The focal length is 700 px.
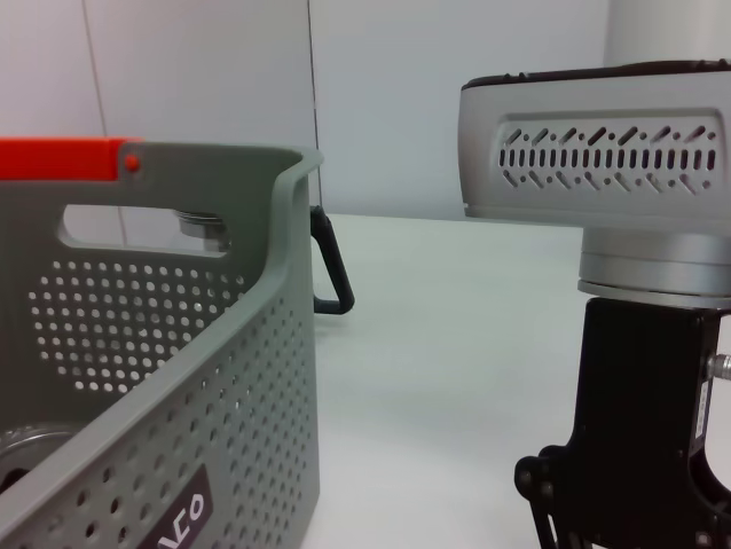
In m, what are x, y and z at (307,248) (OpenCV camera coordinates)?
(-0.027, -0.012, 0.327)

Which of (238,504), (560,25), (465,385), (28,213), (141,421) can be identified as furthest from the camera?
(560,25)

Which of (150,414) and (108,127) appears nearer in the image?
(150,414)

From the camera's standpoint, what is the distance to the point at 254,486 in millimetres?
278

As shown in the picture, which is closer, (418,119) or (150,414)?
(150,414)

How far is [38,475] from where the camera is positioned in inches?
6.41

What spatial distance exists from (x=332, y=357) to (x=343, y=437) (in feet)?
0.362

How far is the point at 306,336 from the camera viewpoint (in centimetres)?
33.5

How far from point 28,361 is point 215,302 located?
139 mm

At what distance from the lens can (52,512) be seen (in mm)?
168

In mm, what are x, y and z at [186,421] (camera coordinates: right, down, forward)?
(-57, 47, 222)

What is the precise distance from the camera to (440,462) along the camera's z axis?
1.366 ft

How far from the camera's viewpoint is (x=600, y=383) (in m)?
0.233

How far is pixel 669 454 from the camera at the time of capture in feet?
0.734

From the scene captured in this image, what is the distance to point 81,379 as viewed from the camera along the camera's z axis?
1.446 feet

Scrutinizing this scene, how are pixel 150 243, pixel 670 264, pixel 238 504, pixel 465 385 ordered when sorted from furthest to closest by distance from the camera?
pixel 150 243 → pixel 465 385 → pixel 238 504 → pixel 670 264

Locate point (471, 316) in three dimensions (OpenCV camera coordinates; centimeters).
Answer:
(9.2, 3.7, 60.7)

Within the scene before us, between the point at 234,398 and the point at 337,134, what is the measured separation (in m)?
0.700

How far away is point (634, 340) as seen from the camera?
0.225 m

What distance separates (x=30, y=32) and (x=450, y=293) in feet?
1.319

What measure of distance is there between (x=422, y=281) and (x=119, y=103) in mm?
318

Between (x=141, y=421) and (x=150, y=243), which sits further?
(x=150, y=243)

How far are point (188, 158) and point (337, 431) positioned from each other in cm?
19.7
